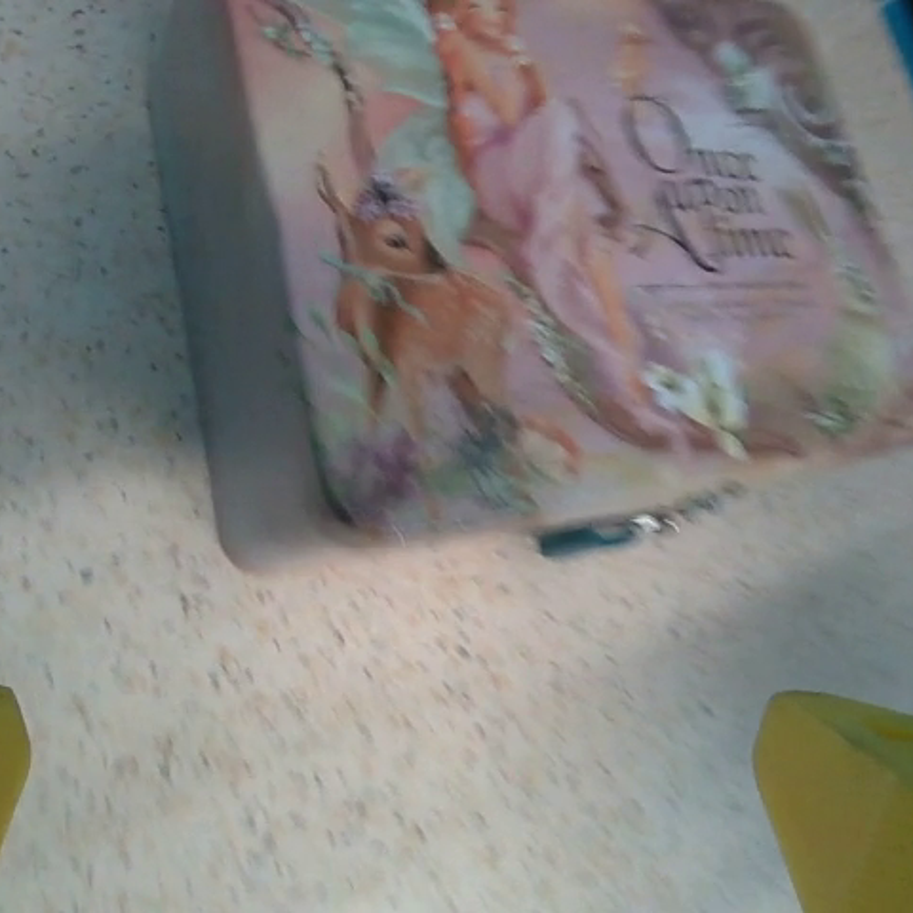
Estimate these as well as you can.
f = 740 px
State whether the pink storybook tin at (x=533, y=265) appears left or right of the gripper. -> It's right for the pink storybook tin at (x=533, y=265).
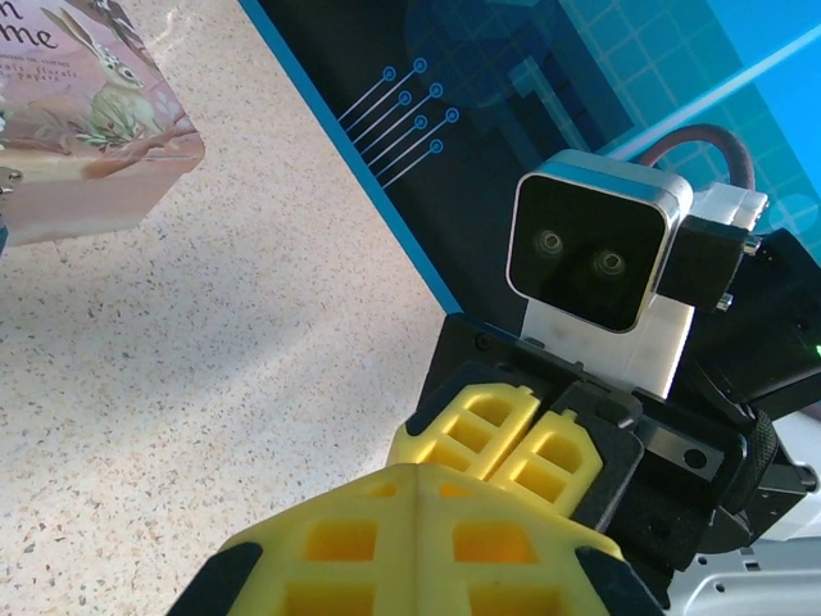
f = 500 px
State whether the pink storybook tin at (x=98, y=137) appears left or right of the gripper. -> It's left for the pink storybook tin at (x=98, y=137).
